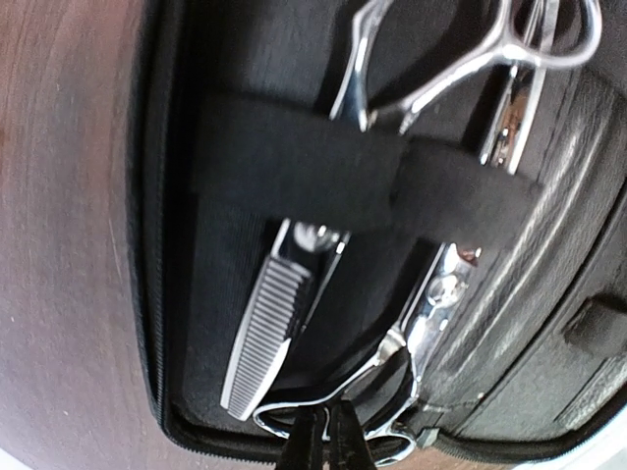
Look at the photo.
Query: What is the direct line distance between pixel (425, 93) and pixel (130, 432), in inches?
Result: around 8.3 inches
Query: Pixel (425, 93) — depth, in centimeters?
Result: around 6.5 centimeters
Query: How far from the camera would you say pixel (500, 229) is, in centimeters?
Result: around 7.7 centimeters
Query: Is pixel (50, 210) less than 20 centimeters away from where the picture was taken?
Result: yep
